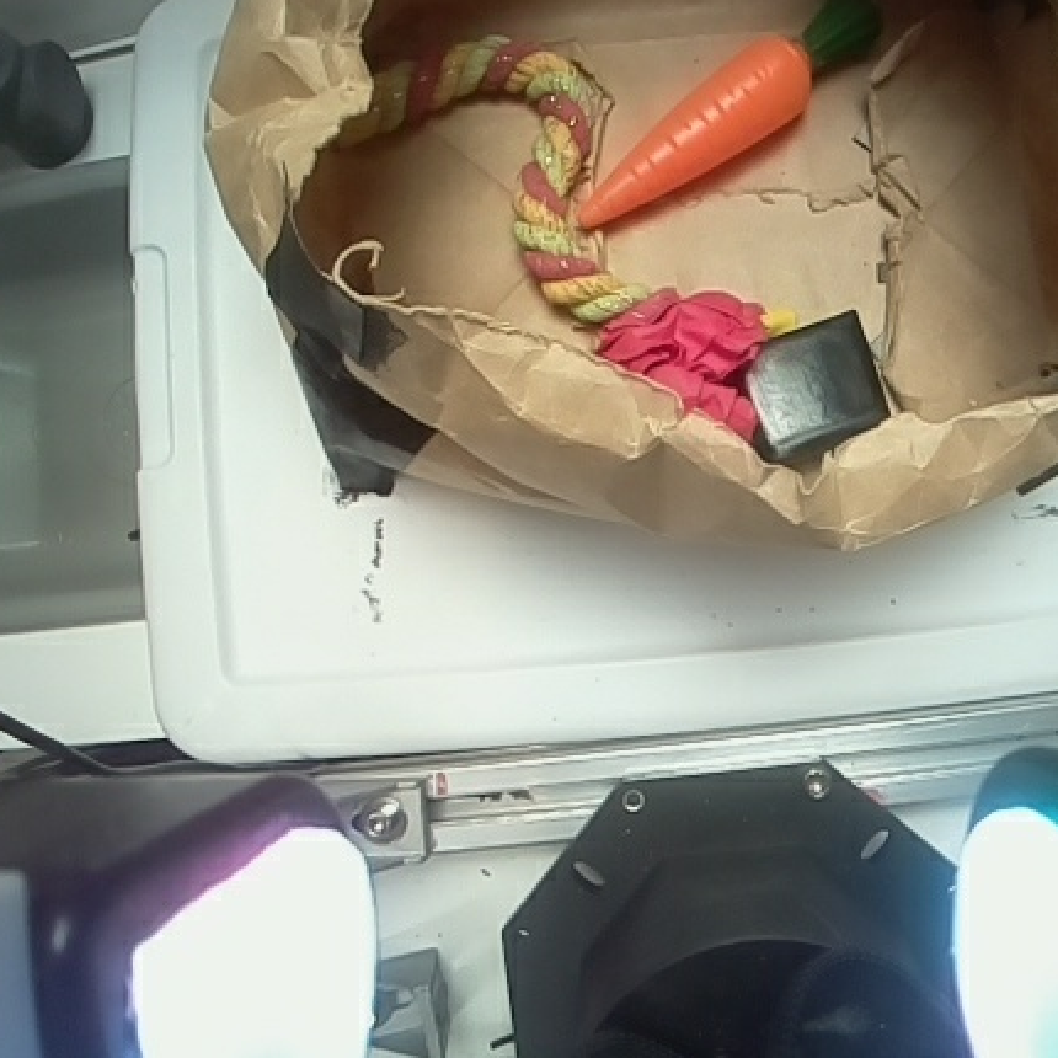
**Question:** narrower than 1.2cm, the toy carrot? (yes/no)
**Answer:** No.

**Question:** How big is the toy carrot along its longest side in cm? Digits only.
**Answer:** 12.8

